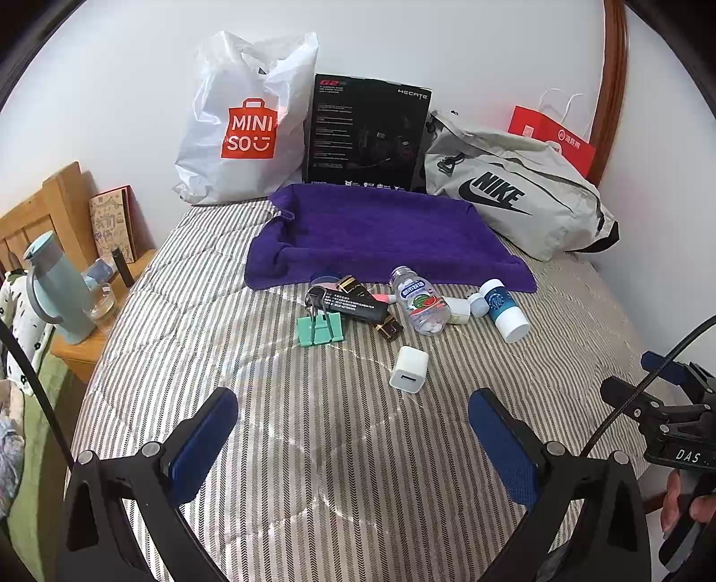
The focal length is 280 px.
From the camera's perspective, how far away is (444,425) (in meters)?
0.21

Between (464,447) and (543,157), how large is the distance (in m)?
0.52

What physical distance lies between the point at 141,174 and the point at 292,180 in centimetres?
43.7

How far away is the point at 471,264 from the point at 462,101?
425 millimetres

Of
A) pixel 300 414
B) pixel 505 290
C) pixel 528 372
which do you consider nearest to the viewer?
pixel 300 414

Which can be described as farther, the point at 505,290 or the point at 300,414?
the point at 505,290

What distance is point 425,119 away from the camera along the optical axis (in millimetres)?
408

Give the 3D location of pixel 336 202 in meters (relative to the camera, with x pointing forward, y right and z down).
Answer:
(0.439, -0.030, -0.184)

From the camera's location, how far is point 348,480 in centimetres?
17.3

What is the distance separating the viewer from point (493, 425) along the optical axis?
8.5 centimetres

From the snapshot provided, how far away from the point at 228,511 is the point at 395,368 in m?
0.17

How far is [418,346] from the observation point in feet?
0.88

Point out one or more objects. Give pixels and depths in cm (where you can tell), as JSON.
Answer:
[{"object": "green binder clip", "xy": [320, 330], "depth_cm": 25.5}, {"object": "white charger cube", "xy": [408, 370], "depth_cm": 21.7}, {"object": "wooden nightstand", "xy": [76, 354]}, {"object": "grey Nike bag", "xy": [515, 193], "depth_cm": 39.4}, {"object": "clear plastic bottle", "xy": [421, 307]}, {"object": "black box", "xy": [367, 134], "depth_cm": 42.6}]

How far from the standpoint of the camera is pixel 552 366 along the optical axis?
0.26 m

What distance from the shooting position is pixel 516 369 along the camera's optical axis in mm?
254

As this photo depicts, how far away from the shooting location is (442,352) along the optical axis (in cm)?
26.4

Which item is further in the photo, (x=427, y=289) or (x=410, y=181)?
(x=410, y=181)

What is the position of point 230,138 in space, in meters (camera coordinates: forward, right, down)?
(0.341, -0.196, -0.273)
